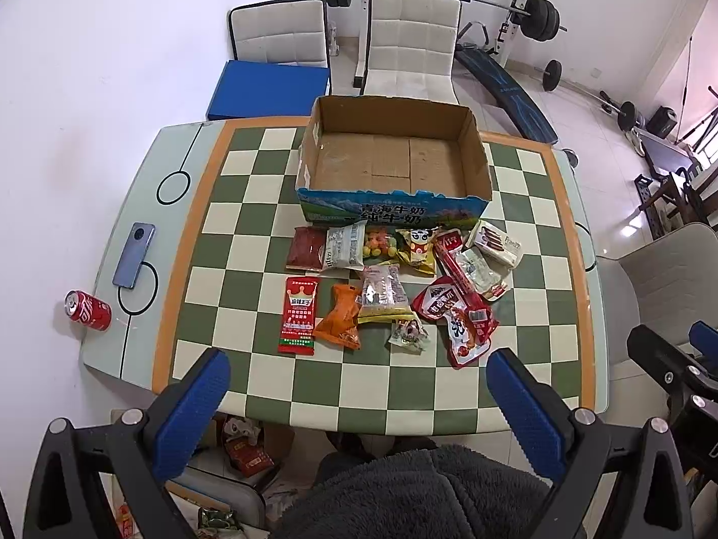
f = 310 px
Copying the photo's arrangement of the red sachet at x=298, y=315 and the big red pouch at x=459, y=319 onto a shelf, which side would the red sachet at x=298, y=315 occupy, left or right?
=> left
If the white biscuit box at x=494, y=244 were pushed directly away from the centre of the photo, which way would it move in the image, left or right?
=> right
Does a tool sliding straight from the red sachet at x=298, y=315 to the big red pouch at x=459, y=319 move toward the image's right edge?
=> yes
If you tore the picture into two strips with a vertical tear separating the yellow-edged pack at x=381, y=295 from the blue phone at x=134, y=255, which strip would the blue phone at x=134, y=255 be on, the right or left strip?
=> left
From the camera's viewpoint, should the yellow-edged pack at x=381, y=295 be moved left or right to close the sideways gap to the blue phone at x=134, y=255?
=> left
